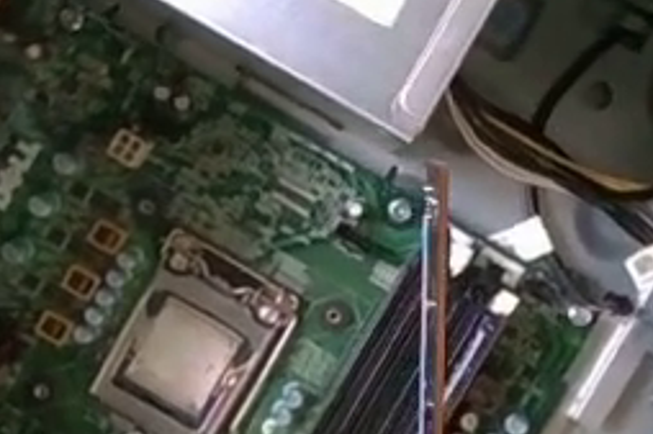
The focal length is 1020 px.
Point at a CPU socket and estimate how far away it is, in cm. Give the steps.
Pixel: (204, 335)
Edges: (147, 430), (240, 264)
Apparent size = √((240 - 147)² + (430 - 264)²) = 190 px
True size ≈ 6.6 cm
Depth = focal length · true size / apparent size = 1020 · 6.6 / 190 = 35.4 cm
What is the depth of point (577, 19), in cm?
36.1
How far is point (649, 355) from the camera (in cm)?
37.0
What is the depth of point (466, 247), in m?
0.345
